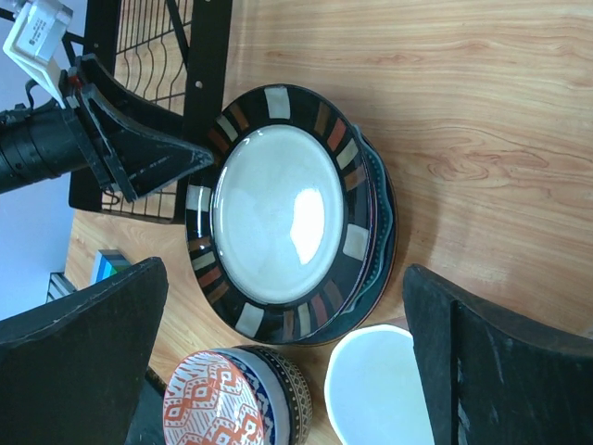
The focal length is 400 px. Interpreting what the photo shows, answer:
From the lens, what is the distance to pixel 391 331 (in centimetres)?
21.0

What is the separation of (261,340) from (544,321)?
215mm

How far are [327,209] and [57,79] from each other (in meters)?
0.23

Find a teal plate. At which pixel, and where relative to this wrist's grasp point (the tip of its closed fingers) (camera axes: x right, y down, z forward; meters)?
[383, 223], offset (0.068, -0.016, 0.140)

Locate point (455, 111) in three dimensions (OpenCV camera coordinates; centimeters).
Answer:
(12.2, -8.5, 30.3)

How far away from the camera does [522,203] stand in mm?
270

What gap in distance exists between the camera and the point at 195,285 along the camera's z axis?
51.0 cm

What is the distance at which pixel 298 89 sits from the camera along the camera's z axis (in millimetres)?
321

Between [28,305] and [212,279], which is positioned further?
[28,305]

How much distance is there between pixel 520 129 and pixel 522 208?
5.5 centimetres

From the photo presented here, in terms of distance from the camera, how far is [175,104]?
0.55 metres

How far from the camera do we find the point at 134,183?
13.57 inches

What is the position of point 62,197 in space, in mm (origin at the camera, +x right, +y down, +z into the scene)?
(-477, -50, 808)

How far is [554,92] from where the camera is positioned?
26.0cm

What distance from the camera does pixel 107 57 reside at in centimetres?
62.0

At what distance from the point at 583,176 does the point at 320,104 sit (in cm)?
18.6

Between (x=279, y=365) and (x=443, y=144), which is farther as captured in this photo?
(x=279, y=365)

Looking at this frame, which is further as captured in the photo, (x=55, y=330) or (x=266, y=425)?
(x=266, y=425)
